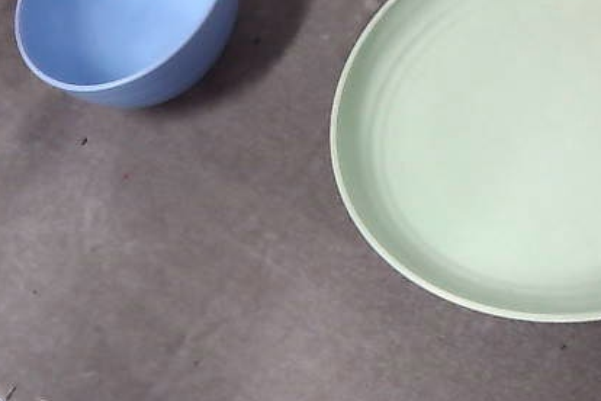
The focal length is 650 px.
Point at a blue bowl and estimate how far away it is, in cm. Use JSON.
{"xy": [124, 21], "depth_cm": 41.7}
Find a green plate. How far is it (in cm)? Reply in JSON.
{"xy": [530, 106], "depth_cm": 31.3}
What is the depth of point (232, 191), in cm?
35.9
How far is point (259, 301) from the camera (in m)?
0.33
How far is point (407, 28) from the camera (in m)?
0.34
